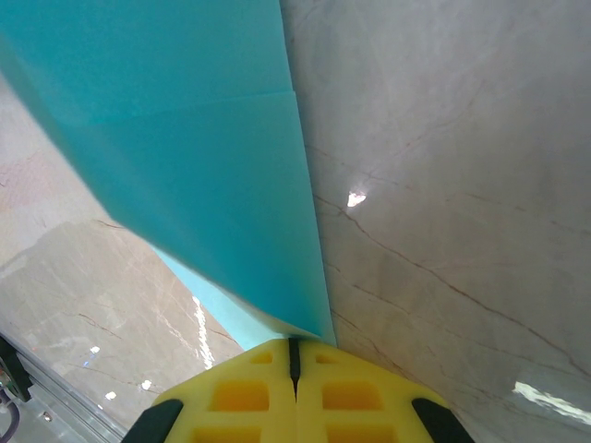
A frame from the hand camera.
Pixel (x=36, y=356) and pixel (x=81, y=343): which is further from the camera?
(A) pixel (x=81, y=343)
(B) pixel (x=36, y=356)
B
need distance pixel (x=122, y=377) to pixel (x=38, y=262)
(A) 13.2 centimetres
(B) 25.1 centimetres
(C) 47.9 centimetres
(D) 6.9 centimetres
D
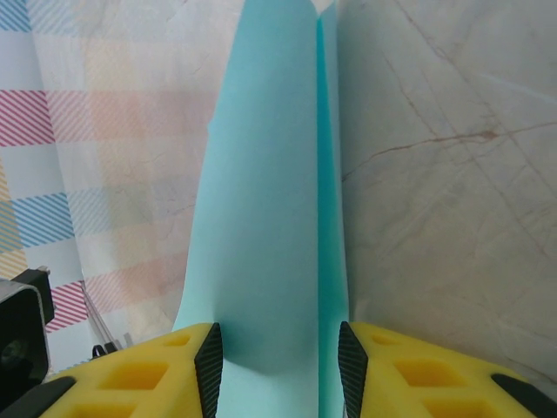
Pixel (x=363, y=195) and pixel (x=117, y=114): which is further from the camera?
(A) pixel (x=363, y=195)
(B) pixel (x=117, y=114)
B
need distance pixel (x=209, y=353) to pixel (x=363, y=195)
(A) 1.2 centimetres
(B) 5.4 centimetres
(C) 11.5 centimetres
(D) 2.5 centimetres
B
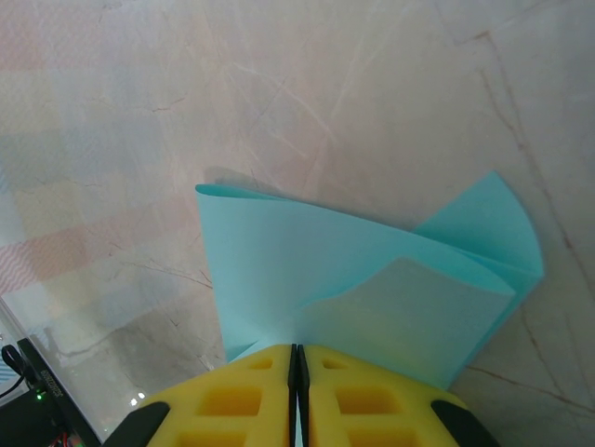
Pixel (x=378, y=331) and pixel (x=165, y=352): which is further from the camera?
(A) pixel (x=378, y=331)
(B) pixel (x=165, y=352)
B
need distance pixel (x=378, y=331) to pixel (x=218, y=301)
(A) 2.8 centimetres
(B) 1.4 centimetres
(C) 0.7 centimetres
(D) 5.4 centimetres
D
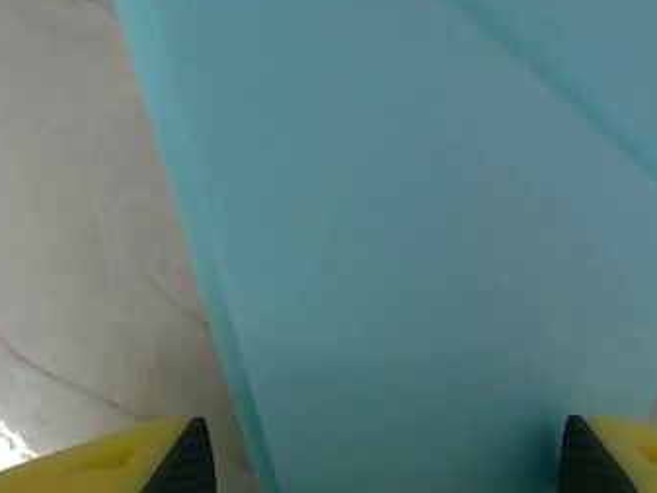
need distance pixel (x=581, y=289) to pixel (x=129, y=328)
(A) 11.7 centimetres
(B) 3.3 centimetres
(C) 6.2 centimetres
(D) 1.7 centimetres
C
